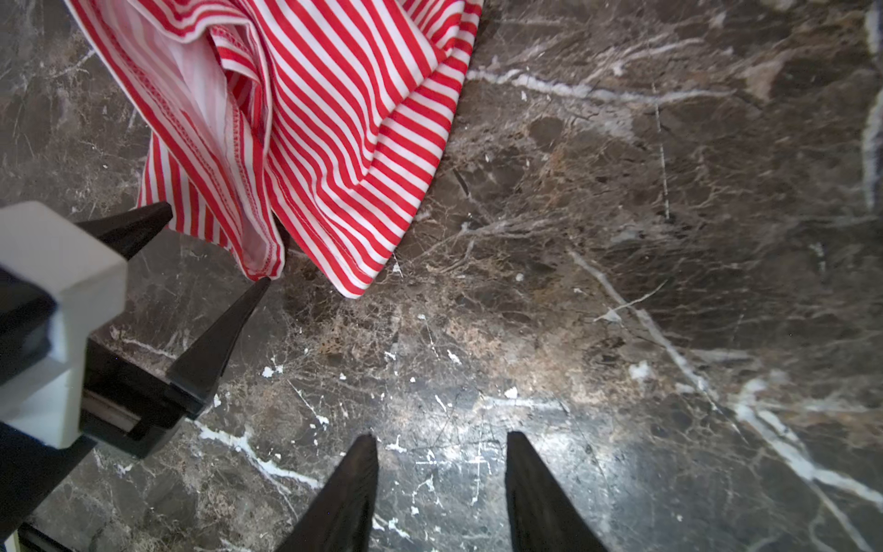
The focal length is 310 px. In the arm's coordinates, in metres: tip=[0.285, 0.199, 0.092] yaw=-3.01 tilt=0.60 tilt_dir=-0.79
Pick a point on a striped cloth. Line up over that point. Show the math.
Striped cloth: pixel (295, 100)
Where the gripper would land: (495, 372)
Error right in the image ≈ -0.102 m
Error up in the image ≈ 0.142 m
Image right, in the arm's axes = (cos(yaw), sin(yaw)) = (cos(-3.01), sin(-3.01)) = (-0.991, -0.131)
Image up, in the arm's axes = (-sin(yaw), cos(yaw)) = (0.131, -0.991)
Move = error right × image right + error up × image up = -0.102 × (-0.991, -0.131) + 0.142 × (0.131, -0.991) = (0.120, -0.127) m
Target = tip + move = (0.285, 0.199) + (0.120, -0.127) = (0.405, 0.072) m
Length of the move = √(0.120² + (-0.127)²) = 0.175 m
Lined up to begin with (within 0.02 m)? 0.175 ≥ 0.02, so no
